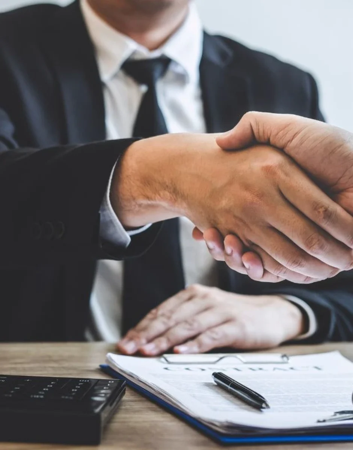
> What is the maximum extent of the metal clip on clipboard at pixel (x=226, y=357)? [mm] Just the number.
105
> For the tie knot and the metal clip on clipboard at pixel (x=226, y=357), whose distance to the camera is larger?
tie knot
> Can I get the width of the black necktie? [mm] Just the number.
76
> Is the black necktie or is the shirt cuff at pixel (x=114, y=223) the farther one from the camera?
black necktie
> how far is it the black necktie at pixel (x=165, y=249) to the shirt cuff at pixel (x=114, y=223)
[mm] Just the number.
246
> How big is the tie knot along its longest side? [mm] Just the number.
51
